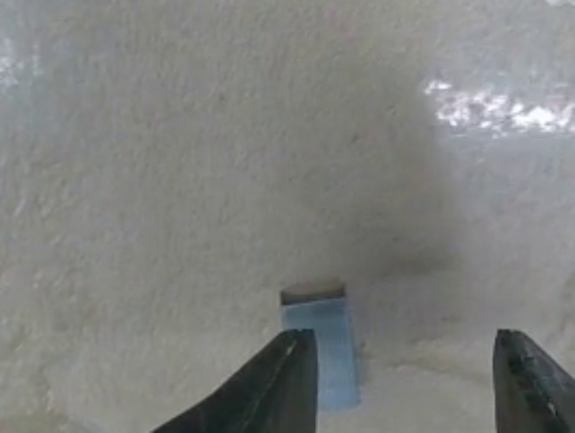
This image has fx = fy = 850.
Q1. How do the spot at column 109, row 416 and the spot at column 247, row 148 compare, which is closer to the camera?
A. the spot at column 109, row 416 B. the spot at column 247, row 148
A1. B. the spot at column 247, row 148

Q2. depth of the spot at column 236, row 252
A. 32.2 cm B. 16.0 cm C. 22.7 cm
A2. B. 16.0 cm

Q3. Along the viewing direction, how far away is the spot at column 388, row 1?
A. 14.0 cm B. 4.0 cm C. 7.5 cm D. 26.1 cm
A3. A. 14.0 cm

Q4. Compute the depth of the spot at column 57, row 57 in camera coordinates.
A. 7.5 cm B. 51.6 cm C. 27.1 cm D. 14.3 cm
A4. D. 14.3 cm

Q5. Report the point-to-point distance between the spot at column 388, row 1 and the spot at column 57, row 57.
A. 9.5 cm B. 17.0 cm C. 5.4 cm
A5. C. 5.4 cm

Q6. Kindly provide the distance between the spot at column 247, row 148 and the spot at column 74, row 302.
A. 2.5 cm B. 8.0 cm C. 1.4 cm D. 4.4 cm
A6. D. 4.4 cm

